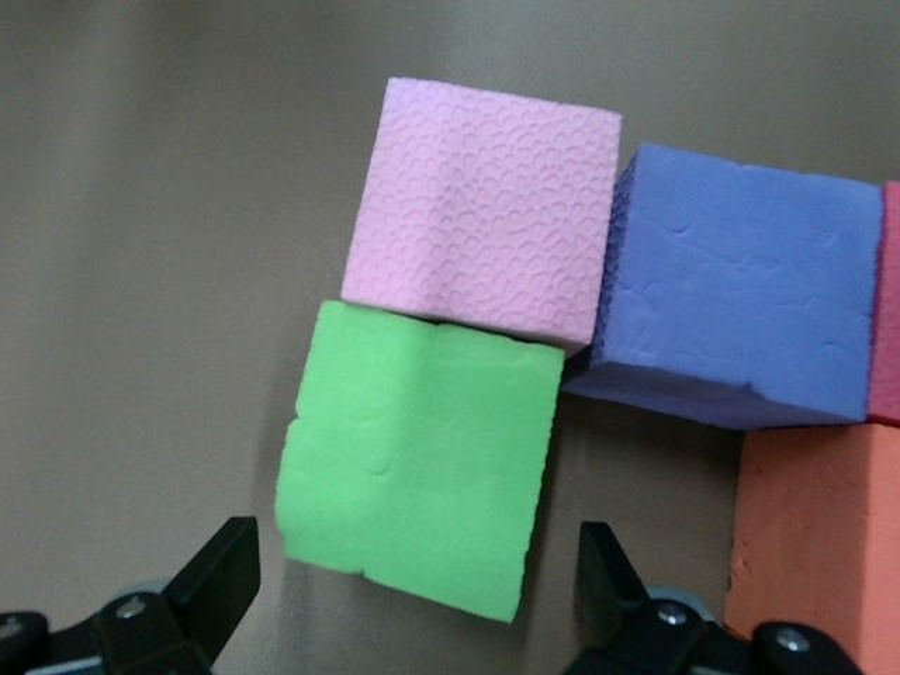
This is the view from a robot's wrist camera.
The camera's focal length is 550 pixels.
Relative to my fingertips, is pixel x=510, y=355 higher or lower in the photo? Higher.
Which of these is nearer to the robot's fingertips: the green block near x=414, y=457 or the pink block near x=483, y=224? The green block.
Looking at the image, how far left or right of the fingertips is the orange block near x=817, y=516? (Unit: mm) Right 101 mm.
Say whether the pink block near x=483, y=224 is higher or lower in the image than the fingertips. Higher.
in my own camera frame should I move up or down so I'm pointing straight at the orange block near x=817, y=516 Up.
